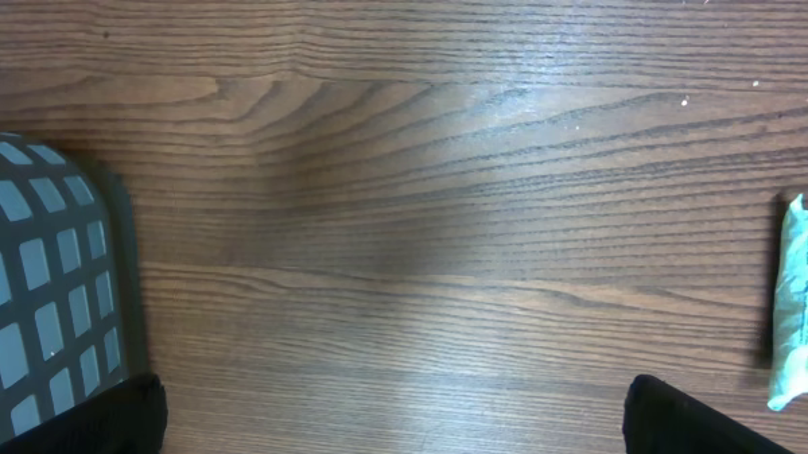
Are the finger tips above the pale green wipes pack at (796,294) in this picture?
No.
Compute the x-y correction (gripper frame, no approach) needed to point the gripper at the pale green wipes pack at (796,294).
Right: 247 millimetres / down: 71 millimetres.
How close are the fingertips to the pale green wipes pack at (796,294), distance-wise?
299 millimetres.
